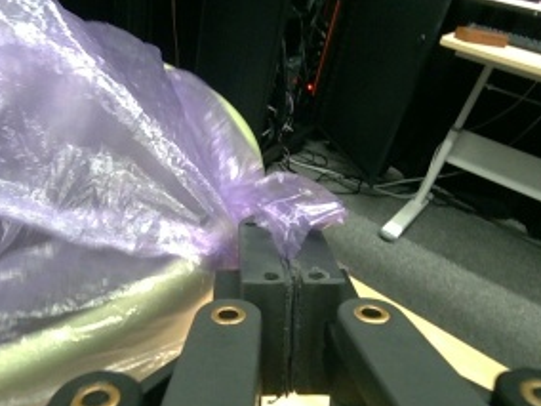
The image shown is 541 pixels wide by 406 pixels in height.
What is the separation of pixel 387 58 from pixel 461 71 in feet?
0.947

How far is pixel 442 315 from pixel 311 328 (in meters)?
1.440

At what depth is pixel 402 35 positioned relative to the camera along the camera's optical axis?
1530 millimetres

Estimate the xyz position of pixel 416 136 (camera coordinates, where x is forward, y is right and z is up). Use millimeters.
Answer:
(1834, 621, 285)

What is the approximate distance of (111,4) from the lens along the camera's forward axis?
4.360 feet

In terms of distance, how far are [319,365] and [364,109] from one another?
177.1 cm

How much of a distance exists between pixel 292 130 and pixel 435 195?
0.732 metres

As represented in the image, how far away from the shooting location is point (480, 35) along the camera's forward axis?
1.294m

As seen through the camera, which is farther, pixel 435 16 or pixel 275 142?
pixel 275 142

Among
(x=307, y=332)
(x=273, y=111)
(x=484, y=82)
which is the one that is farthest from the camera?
(x=273, y=111)

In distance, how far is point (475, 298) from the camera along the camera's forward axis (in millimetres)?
1483

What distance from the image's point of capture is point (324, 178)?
1.959 m

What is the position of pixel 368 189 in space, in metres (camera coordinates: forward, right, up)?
(1.965, 0.451, 0.061)

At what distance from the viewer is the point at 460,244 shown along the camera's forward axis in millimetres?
1746

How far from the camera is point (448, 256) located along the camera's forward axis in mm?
1660

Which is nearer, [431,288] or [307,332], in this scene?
[307,332]

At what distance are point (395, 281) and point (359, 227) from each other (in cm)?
29.4

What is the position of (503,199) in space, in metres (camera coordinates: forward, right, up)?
(1.939, 1.045, 0.016)

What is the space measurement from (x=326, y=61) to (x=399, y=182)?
65.0 cm

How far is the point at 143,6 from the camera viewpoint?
1330 millimetres

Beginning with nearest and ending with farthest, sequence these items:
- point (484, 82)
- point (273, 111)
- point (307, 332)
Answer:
point (307, 332), point (484, 82), point (273, 111)

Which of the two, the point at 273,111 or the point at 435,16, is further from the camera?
the point at 273,111

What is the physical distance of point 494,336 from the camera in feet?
4.418
